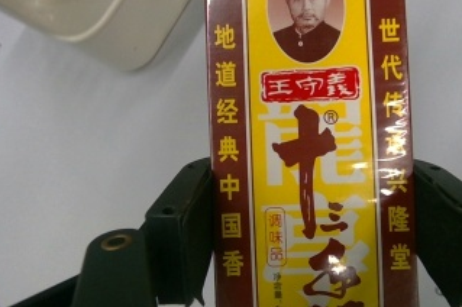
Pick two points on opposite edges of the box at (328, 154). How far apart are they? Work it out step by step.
Real size ≈ 5.1 cm
Edges: (212, 159), (410, 152)
Apparent size = √((410 - 212)² + (159 - 152)²) = 198 px
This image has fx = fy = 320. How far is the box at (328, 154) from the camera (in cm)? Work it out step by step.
Depth = focal length × real size / apparent size = 320 × 5.1 / 198 = 8.2 cm
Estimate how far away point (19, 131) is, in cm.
22.7
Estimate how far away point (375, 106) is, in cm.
8.1
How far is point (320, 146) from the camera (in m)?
0.081
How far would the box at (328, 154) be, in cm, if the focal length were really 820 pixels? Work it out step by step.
Depth = focal length × real size / apparent size = 820 × 5.1 / 198 = 21.1 cm
